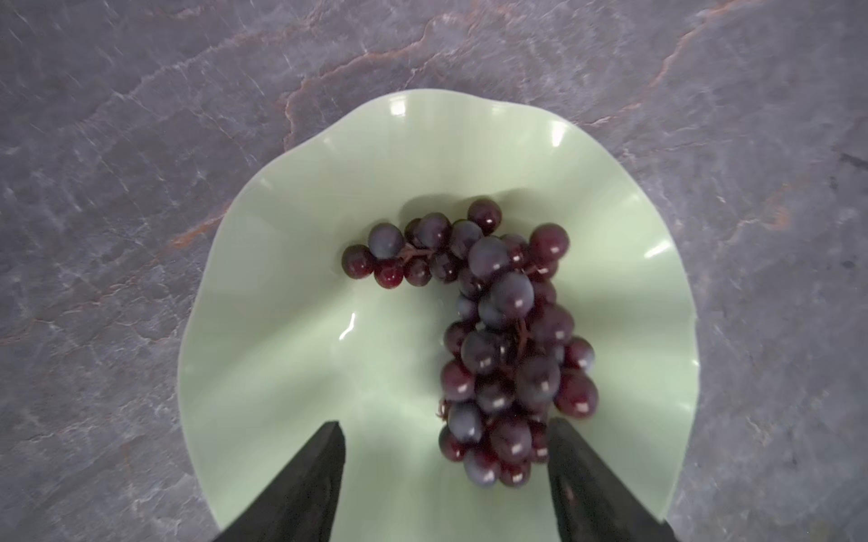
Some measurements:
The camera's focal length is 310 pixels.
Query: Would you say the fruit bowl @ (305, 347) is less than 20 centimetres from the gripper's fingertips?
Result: yes
